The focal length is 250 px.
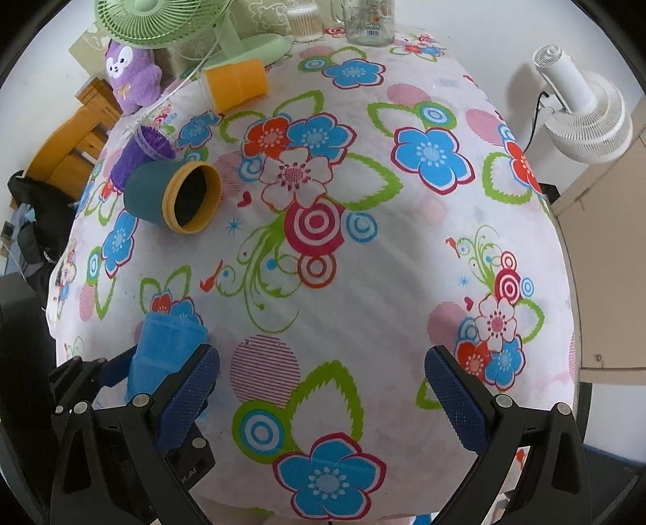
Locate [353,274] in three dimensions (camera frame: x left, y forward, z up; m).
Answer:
(-0.024, 0.183, 0.002)

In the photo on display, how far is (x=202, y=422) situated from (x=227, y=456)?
0.04m

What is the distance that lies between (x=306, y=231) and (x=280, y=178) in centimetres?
6.2

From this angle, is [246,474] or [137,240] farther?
[137,240]

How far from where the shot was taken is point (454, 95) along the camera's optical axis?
217mm

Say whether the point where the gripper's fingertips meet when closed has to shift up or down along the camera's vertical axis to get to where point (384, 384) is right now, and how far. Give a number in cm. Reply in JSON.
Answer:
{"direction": "down", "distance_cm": 4.0}

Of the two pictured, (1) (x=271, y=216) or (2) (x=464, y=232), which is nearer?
(2) (x=464, y=232)

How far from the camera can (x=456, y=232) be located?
0.18m

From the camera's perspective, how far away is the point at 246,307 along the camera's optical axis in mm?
191

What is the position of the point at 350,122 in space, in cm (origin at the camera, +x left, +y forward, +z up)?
(-3.1, 22.2, 16.0)

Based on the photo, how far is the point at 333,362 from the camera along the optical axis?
0.559ft

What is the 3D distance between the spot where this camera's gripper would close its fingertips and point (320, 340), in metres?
0.05

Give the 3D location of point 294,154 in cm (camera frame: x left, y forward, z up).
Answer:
(2.6, 22.1, 11.8)

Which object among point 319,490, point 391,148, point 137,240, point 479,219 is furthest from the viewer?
point 137,240

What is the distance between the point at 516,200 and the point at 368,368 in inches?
8.07

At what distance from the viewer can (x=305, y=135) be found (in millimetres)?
226

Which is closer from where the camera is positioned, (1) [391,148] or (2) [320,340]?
(2) [320,340]

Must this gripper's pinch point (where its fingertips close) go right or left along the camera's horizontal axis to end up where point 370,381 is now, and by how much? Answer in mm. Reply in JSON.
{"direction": "right", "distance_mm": 34}

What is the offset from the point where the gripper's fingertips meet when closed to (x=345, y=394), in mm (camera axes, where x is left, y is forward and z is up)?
(-16, 34, -48)

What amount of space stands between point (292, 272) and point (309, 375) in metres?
0.08

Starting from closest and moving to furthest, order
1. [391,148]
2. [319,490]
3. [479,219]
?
[319,490] → [479,219] → [391,148]

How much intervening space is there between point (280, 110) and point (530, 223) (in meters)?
0.29

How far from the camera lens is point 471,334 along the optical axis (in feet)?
0.52

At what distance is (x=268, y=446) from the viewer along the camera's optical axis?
0.526 feet

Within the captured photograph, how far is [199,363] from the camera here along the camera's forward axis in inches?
3.60

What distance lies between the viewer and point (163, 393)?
69mm

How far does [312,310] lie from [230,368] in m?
0.08
